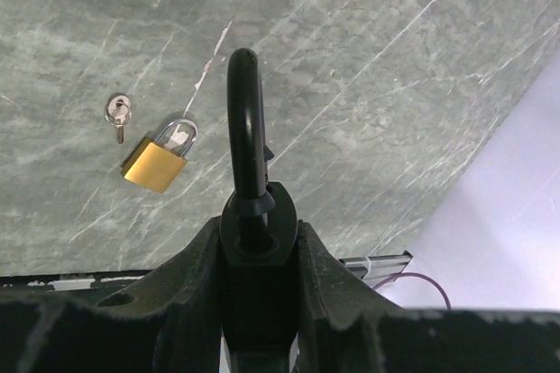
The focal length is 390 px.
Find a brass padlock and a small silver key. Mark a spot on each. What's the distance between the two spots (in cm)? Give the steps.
Brass padlock: pixel (156, 162), depth ≈ 26.8 cm
Small silver key: pixel (118, 107), depth ≈ 23.8 cm
Difference in the image plane ≈ 3.5 cm
Depth difference = 26.8 − 23.8 = 3.0 cm
Distance = √(difference in the image plane² + depth difference²) = √(3.5² + 3.0²) = 4.6 cm
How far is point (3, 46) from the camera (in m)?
0.19
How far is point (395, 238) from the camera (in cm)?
69.4
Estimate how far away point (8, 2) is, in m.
0.18
